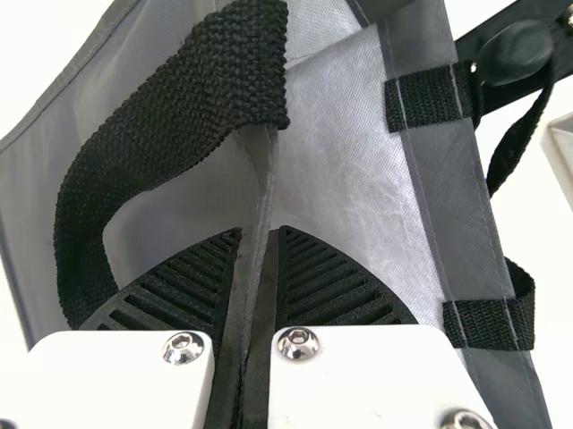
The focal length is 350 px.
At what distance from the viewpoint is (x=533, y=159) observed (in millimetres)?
305

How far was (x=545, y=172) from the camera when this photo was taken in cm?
30.4

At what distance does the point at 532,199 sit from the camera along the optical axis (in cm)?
31.3

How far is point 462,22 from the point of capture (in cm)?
31.6

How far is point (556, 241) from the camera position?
0.316m

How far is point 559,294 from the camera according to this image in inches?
12.84

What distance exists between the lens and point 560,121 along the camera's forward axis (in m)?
0.286

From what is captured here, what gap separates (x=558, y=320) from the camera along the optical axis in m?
0.332
